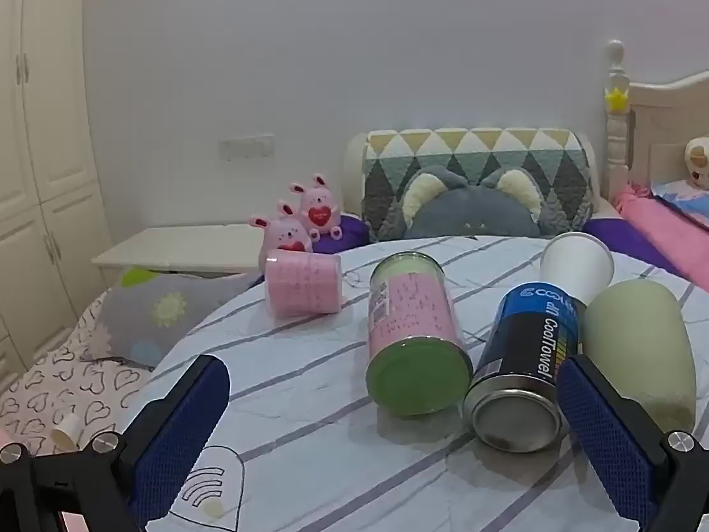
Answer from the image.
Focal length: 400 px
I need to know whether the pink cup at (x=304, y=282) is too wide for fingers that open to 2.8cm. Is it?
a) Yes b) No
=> a
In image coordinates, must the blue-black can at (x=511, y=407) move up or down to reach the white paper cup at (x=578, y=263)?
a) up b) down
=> a
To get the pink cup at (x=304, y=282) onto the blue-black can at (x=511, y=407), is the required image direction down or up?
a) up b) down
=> b
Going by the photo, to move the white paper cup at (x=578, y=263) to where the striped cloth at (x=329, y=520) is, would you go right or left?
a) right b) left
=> b
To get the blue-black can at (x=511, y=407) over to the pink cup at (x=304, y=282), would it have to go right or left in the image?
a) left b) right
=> a
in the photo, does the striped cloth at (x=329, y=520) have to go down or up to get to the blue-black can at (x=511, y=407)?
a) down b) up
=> b
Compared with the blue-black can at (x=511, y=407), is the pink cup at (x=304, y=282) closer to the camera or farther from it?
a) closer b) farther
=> b
